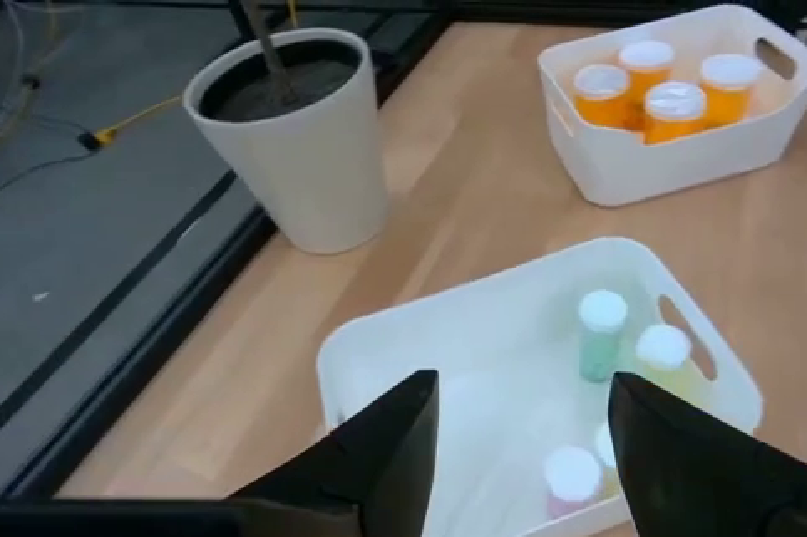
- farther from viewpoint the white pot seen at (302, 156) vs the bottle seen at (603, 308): The white pot
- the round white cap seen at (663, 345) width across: 1.0 inches
